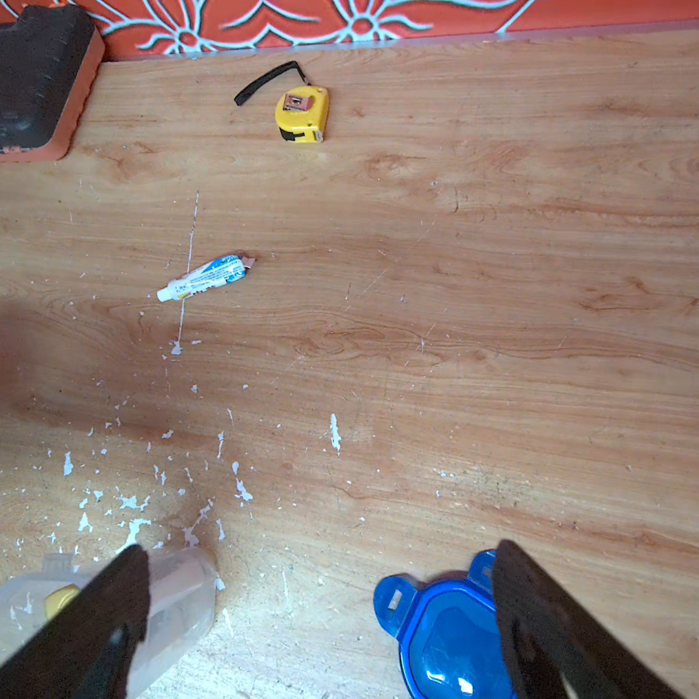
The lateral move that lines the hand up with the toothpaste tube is 10.2 centimetres to the left.
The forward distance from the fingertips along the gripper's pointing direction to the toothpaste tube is 30.4 centimetres.
